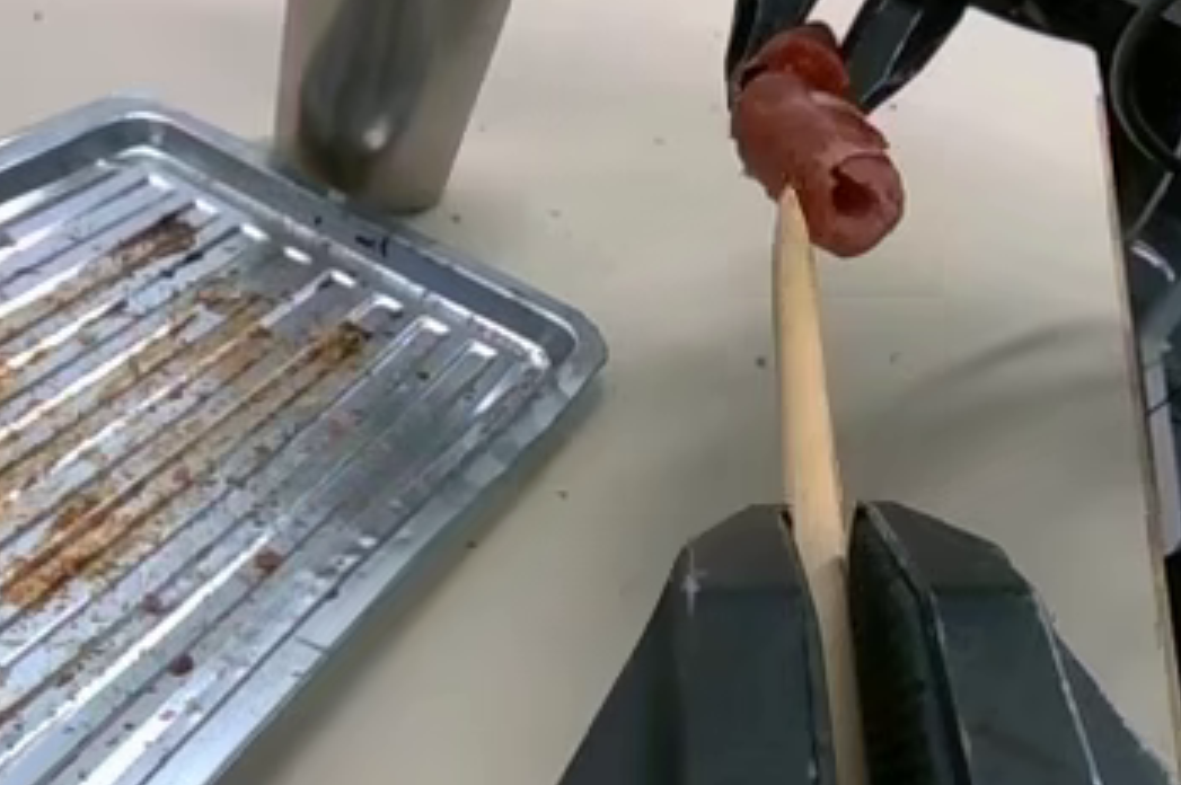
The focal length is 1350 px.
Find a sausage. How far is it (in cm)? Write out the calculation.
Pixel: (800, 123)
Opposite edges: (756, 176), (868, 120)
Apparent span = sqrt((868 - 756)^2 + (176 - 120)^2) = 125 px
Actual span: about 1.8 cm
Depth = focal length * actual span / apparent span = 1350 * 1.8 / 125 = 19.4 cm
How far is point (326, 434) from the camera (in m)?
0.275
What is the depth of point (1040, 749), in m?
0.068
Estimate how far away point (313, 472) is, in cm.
26.4
